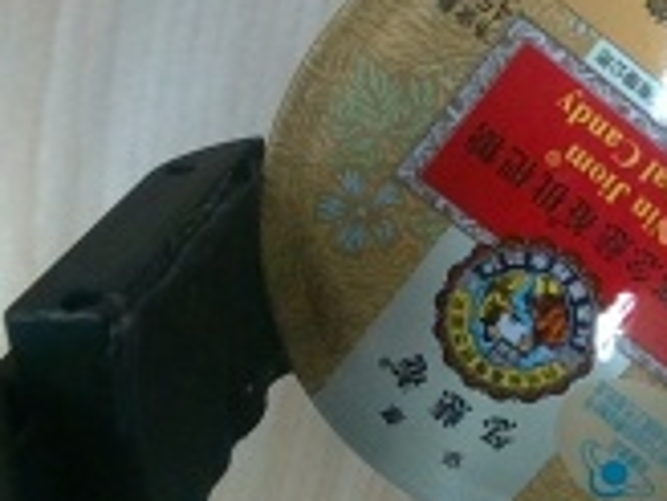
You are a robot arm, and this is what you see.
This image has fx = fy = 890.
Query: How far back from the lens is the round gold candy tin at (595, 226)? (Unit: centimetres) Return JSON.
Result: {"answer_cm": 8.4}
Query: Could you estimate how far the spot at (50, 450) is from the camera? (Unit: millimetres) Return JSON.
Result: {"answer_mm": 75}
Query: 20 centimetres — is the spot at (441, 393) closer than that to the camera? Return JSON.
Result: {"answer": true}
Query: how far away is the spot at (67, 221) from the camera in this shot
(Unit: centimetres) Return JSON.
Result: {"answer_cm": 22.4}
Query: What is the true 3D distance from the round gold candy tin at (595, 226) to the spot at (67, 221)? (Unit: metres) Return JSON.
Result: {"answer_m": 0.165}
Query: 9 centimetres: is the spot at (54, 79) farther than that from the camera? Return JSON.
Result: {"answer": true}
